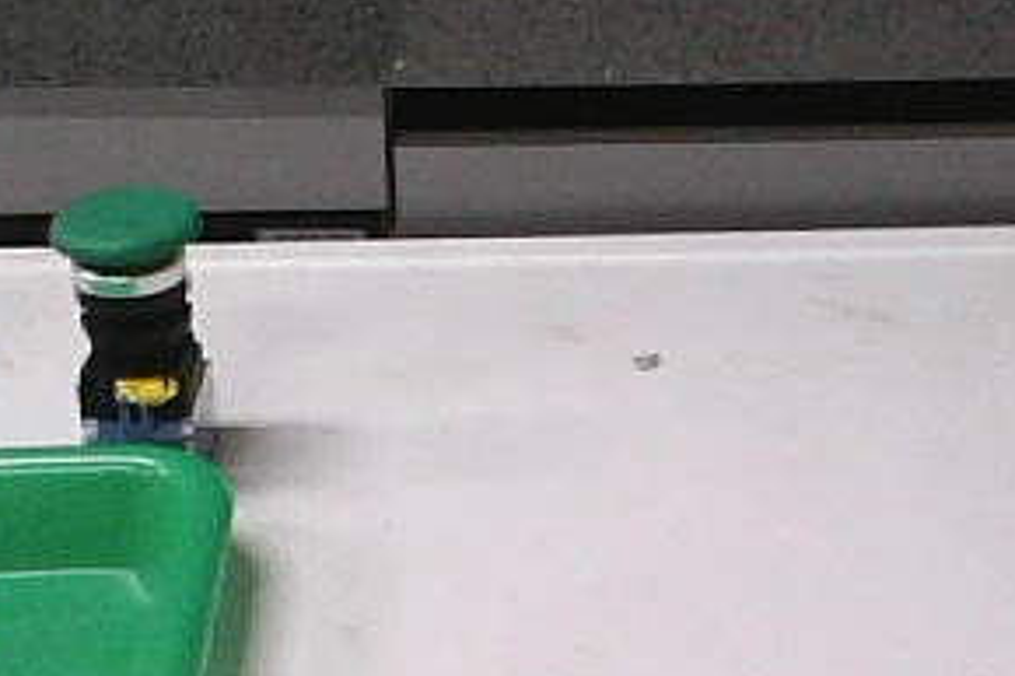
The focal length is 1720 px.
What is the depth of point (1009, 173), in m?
0.60
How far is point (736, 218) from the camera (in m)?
0.61
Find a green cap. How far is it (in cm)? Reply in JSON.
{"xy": [134, 229], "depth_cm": 43.3}
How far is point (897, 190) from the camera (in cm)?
60.7
